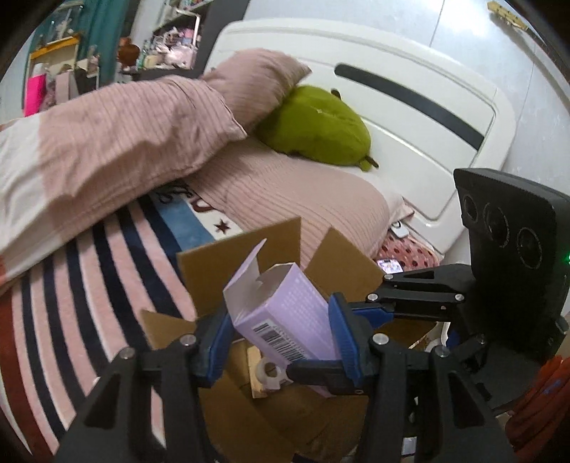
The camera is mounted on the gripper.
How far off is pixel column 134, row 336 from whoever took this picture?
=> 22.9 cm
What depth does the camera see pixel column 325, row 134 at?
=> 49.9 cm
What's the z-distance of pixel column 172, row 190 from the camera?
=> 47.2 cm
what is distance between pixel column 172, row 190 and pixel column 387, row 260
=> 54.0 cm
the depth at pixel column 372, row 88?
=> 51.9 cm
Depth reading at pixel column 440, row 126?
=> 43.3 cm
